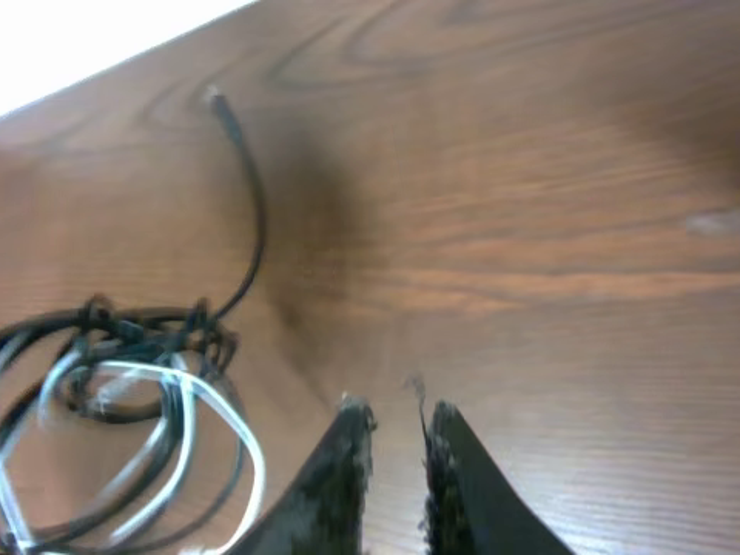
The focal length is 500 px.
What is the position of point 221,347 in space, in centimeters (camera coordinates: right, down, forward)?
(-13.8, 6.5, 47.1)

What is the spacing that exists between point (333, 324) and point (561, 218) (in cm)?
19.4

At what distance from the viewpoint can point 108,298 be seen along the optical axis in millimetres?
574

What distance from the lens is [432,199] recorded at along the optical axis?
387 mm

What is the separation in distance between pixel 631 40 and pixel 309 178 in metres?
0.273

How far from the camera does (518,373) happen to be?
0.331 metres

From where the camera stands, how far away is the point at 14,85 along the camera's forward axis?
715 mm

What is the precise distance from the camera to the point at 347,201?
0.428 meters

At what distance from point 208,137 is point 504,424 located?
1.356 feet

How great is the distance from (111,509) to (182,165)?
36.2 centimetres

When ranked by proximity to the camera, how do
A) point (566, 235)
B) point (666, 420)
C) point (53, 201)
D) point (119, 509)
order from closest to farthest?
point (666, 420), point (566, 235), point (119, 509), point (53, 201)

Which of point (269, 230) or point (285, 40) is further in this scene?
point (285, 40)

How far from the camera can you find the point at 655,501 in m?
0.279

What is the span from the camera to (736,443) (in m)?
0.265

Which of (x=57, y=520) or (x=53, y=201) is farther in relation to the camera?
(x=53, y=201)

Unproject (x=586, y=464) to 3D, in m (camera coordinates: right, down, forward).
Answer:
(0.132, 0.114, 0.300)

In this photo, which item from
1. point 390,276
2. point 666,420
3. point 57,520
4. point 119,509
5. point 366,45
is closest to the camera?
point 666,420

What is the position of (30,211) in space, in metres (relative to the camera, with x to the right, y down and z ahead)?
(-0.470, -0.091, 0.702)

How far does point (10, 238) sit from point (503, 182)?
27.64 inches

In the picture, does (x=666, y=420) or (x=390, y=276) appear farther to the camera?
(x=390, y=276)

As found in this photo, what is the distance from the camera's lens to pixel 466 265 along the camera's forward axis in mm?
363

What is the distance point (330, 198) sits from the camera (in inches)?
17.24

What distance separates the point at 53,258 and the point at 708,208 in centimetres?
70.5
